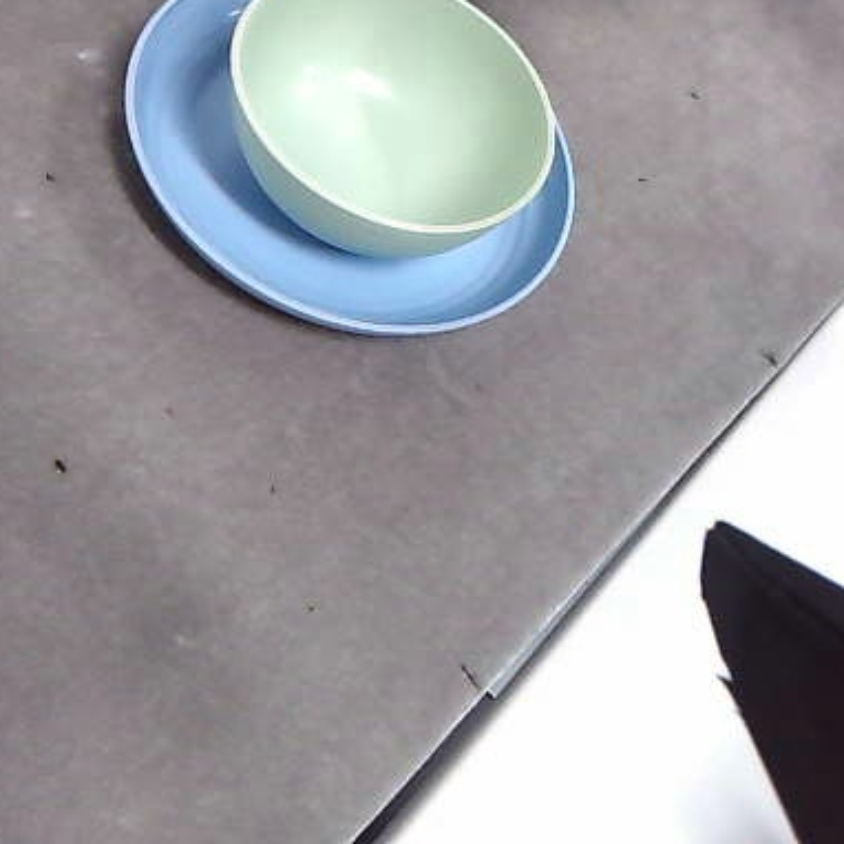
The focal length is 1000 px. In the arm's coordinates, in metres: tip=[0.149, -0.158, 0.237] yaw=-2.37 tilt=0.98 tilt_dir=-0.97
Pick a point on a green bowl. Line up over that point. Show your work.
Green bowl: at (396, 127)
Spot straight below the gripper: (158, 825)
Gap right in the image ≈ 0.079 m
Gap up in the image ≈ 0.290 m
Image right, in the arm's axes = (cos(yaw), sin(yaw)) = (cos(-2.37), sin(-2.37)) = (-0.717, -0.697)
Image up, in the arm's axes = (-sin(yaw), cos(yaw)) = (0.697, -0.717)
Move = gap right × image right + gap up × image up = 0.079 × (-0.717, -0.697) + 0.290 × (0.697, -0.717) = (0.145, -0.263) m
New position = tip + move = (0.149, -0.158) + (0.145, -0.263) = (0.294, -0.421) m
Distance to move = √(0.145² + (-0.263)²) = 0.300 m
Already lined up (within 0.02 m)? 0.300 ≥ 0.02, so no
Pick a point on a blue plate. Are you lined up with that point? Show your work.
Blue plate: at (317, 281)
Spot straight below the gripper: (158, 825)
Gap right in the image ≈ 0.043 m
Gap up in the image ≈ 0.196 m
Image right, in the arm's axes = (cos(yaw), sin(yaw)) = (cos(-2.37), sin(-2.37)) = (-0.717, -0.697)
Image up, in the arm's axes = (-sin(yaw), cos(yaw)) = (0.697, -0.717)
Move = gap right × image right + gap up × image up = 0.043 × (-0.717, -0.697) + 0.196 × (0.697, -0.717) = (0.106, -0.171) m
New position = tip + move = (0.149, -0.158) + (0.106, -0.171) = (0.255, -0.329) m
Distance to move = √(0.106² + (-0.171)²) = 0.201 m
Lined up (within 0.02 m)? 0.201 ≥ 0.02, so no
